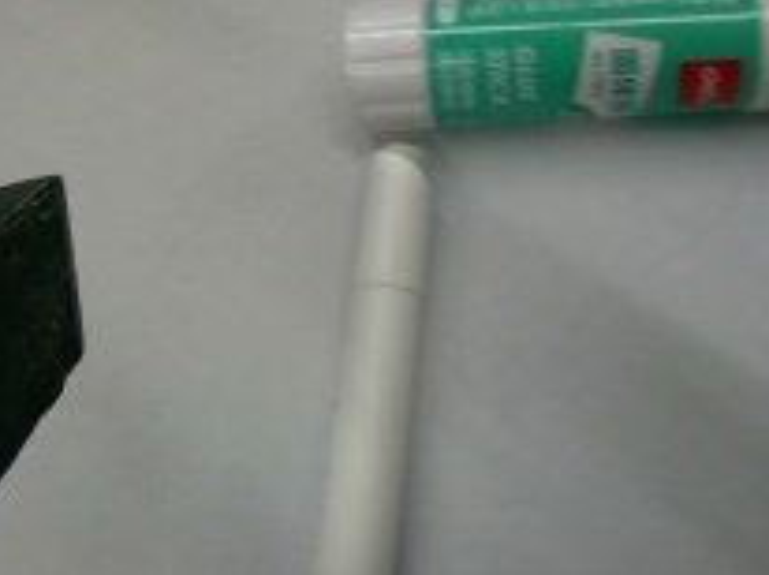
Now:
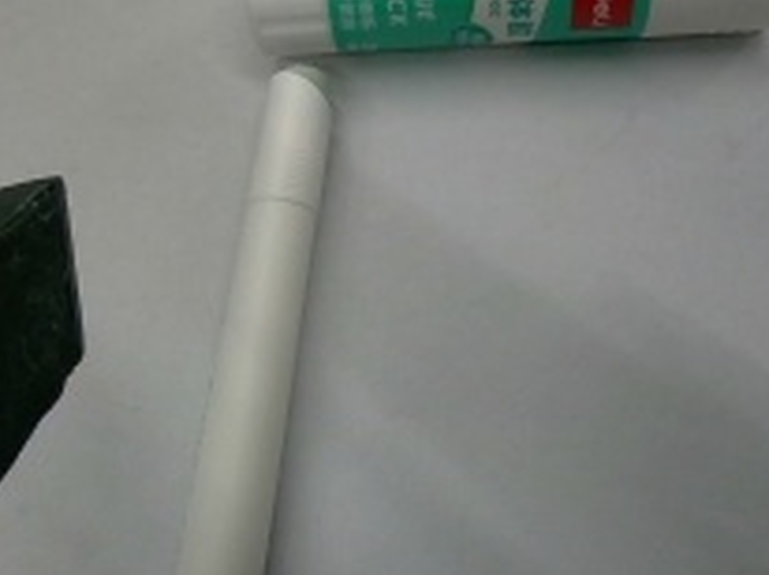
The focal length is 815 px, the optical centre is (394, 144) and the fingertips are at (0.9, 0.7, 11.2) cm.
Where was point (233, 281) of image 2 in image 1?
[344, 367]
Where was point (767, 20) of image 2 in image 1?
out of view
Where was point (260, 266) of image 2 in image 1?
[371, 353]
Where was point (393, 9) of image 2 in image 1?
[496, 90]
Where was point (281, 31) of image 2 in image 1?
[382, 111]
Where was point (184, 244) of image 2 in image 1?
[289, 322]
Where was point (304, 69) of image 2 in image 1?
[403, 147]
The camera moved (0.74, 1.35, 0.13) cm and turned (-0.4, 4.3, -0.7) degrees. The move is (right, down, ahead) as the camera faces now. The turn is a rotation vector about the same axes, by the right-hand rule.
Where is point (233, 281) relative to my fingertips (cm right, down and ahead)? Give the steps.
Same point in image 1: (344, 367)
Lens distortion: small
With the camera's turn undone = (344, 367) rotated by (0.4, -4.3, 0.7) degrees = (280, 362)
Parallax in y = 362 - 281 = 81 px
Pixels from centre = 362 - 144 = 218 px
Depth = (focal length * move down - pixels from centre * move ahead) / parallax = (815 * 1.35 - 218 * 0.13) / 81 = (1100.25 - 28.34) / 81 = 1071.91 / 81 = 13.2 cm
Right of the camera = (x - centre x) * depth / focal length = (233 - 394) * 13.2 / 815 = -2.6 cm
Down from the camera = (y - centre y) * depth / focal length = (281 - 144) * 13.2 / 815 = 2.2 cm
From the fingertips = (right, down, depth) - fingertips = (-2.6, 2.2, 13.2) - (0.9, 0.7, 11.2) = (-3.5, 1.5, 2.0) cm
Would the fingertips close on that exact spot? no
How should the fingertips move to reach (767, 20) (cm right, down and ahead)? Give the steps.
Same point in image 1: out of view, so can't triangulate
Depth ≈ 14.4 cm
Right of the camera = (x - centre x) * depth / focal length = (767 - 394) * 14.4 / 815 = 6.6 cm
Down from the camera = (y - centre y) * depth / focal length = (20 - 144) * 14.4 / 815 = -2.2 cm
From the fingertips = (right, down, depth) - fingertips = (6.6, -2.2, 14.4) - (0.9, 0.7, 11.2) = (5.7, -2.9, 3.2) cm
Would the fingertips close on that exact spot? no
